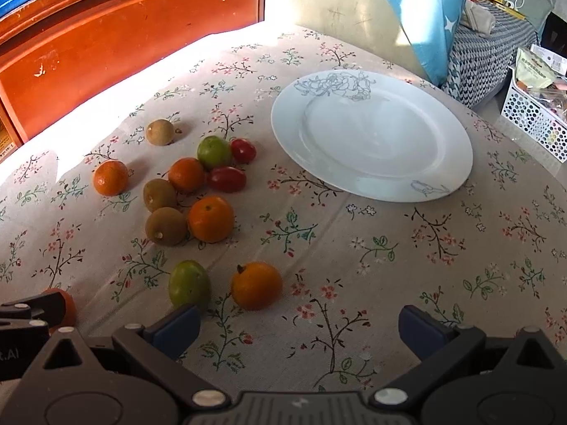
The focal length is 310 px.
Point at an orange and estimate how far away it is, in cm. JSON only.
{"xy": [212, 215], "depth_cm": 19.9}
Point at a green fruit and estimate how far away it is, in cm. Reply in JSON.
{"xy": [215, 153], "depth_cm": 23.3}
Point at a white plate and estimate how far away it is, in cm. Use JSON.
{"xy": [371, 134], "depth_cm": 28.5}
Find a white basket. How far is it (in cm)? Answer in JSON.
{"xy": [530, 115], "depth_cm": 86.9}
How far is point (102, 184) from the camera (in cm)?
21.6
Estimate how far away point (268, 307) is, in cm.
19.1
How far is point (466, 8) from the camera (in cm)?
41.6
